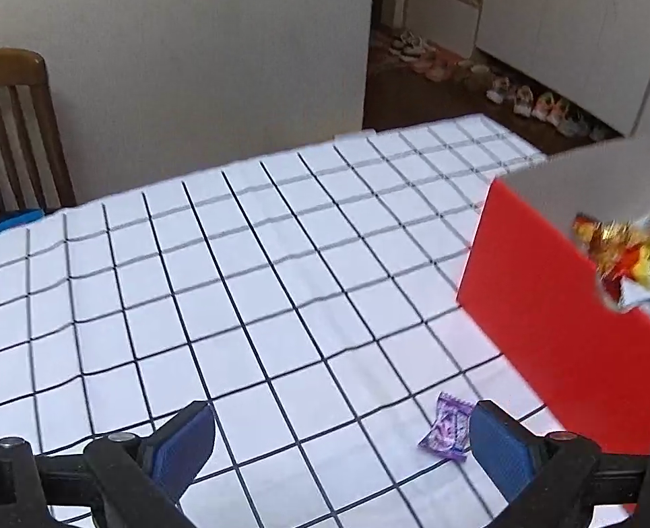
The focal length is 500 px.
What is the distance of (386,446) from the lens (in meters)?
0.273

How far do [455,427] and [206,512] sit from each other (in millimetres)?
148

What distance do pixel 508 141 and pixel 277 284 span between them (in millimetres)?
327

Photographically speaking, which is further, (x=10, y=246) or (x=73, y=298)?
(x=10, y=246)

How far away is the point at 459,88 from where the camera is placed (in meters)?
2.396

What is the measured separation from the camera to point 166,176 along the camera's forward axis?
1170 mm

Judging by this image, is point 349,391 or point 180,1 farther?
point 180,1

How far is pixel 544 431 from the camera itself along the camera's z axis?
0.278 metres

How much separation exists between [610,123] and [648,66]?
0.329 meters

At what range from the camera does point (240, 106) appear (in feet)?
3.779

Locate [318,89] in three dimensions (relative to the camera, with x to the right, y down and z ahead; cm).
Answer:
(-1.9, -44.2, 123.0)

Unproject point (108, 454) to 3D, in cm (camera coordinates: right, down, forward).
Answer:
(-4.2, 3.7, 8.7)

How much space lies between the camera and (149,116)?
1.050m

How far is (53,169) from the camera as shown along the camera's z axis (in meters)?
0.871

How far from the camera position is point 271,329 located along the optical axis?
0.331 m

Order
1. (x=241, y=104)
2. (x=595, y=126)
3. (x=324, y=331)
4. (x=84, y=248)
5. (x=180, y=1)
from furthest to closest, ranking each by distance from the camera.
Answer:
(x=595, y=126) > (x=241, y=104) > (x=180, y=1) > (x=84, y=248) > (x=324, y=331)

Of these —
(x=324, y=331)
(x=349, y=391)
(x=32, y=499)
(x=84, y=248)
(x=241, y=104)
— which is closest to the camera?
(x=32, y=499)

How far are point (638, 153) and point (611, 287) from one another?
14.4 cm

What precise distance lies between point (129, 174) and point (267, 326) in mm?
921

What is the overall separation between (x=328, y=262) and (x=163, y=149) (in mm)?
872

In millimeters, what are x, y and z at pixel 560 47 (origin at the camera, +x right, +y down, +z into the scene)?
(1024, -969, 1902)

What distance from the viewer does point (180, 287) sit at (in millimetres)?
356

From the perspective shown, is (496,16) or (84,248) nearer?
(84,248)
